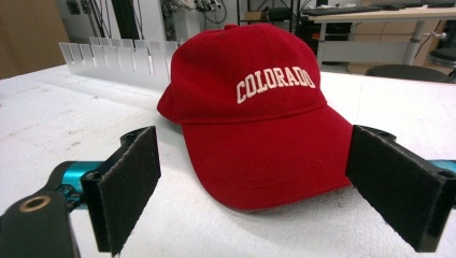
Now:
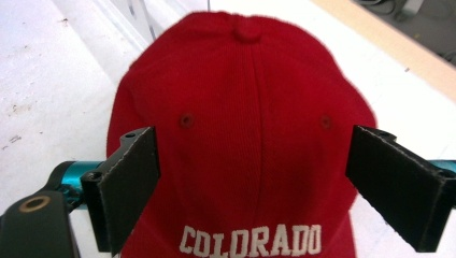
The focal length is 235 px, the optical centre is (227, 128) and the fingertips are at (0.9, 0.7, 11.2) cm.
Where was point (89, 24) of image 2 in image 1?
[114, 95]
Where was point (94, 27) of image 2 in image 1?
[118, 95]
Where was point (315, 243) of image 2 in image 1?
[310, 81]
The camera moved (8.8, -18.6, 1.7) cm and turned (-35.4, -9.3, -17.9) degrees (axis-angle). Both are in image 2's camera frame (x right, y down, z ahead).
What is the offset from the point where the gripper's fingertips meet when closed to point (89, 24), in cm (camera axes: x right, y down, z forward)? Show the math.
Same point in image 1: (114, 95)
Lens distortion: small
With the camera's turn undone = (114, 95) rotated by (35.4, 9.3, 17.9) degrees = (171, -127)
Disparity in y = -127 − 24 = -151 px
Pixels from centre = -127 − 128 = -255 px
Depth = (focal length × move down − pixels from centre × move ahead) ÷ disparity = (235 × (-18.6) − (-255) × 1.7) ÷ (-151) = (-4371 − (-433.5)) ÷ (-151) = -3937.5 ÷ (-151) = 26.1 cm
Right of the camera ≈ -15.5 cm
Down from the camera ≈ -11.8 cm
From the fingertips = (right, down, depth) − fingertips = (-15.5, -11.8, 26.1) − (0.9, 0.7, 11.2) = (-16.4, -12.5, 14.9) cm
Would the fingertips close on that exact spot? no
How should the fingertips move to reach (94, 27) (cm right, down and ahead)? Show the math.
Same point in image 1: (118, 95)
Lens distortion: small
With the camera's turn undone = (118, 95) rotated by (35.4, 9.3, 17.9) degrees = (176, -125)
Disparity in y = -125 − 27 = -152 px
Pixels from centre = -125 − 128 = -253 px
Depth = (focal length × move down − pixels from centre × move ahead) ÷ disparity = (235 × (-18.6) − (-253) × 1.7) ÷ (-152) = (-4371 − (-430.1)) ÷ (-152) = -3940.9 ÷ (-152) = 25.9 cm
Right of the camera ≈ -14.9 cm
Down from the camera ≈ -11.3 cm
From the fingertips = (right, down, depth) − fingertips = (-14.9, -11.3, 25.9) − (0.9, 0.7, 11.2) = (-15.8, -12.0, 14.7) cm
Would the fingertips close on that exact spot? no
